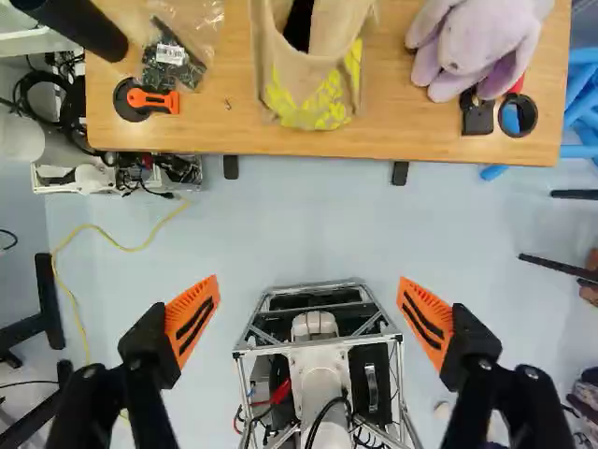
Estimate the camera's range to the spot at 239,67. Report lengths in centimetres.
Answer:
Somewhere near 46.5 centimetres.
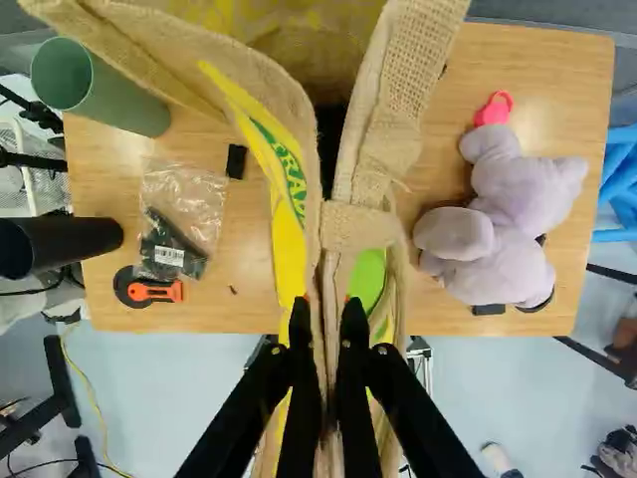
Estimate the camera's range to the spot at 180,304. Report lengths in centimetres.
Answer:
Somewhere near 50.1 centimetres.
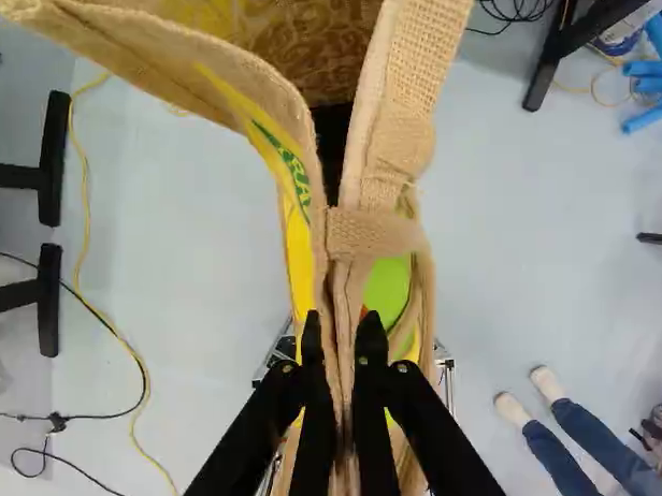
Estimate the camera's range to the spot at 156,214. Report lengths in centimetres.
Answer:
Somewhere near 120.2 centimetres.
